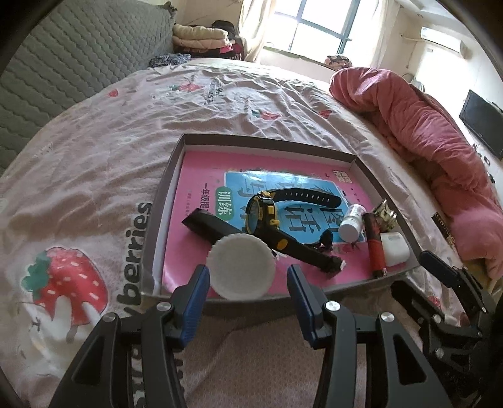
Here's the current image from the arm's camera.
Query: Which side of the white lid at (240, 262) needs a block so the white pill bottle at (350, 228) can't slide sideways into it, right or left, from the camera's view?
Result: Right.
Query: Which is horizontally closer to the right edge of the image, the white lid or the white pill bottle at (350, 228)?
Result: The white pill bottle.
